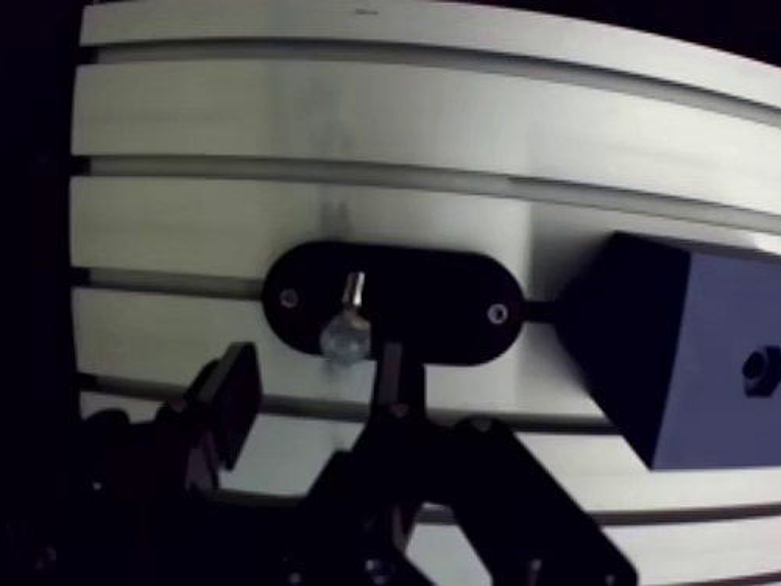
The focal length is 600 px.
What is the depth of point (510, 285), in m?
0.23
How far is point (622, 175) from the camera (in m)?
0.23
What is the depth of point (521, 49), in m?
0.22
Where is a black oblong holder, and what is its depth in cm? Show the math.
Pixel: (432, 292)
Endpoints: (262, 293), (521, 313)
Size in pixels = √((521 - 262)² + (313 - 293)²) = 260 px
Real size ≈ 10.2 cm
Depth = focal length · real size / size in pixels = 600 · 10.2 / 260 = 23.5 cm
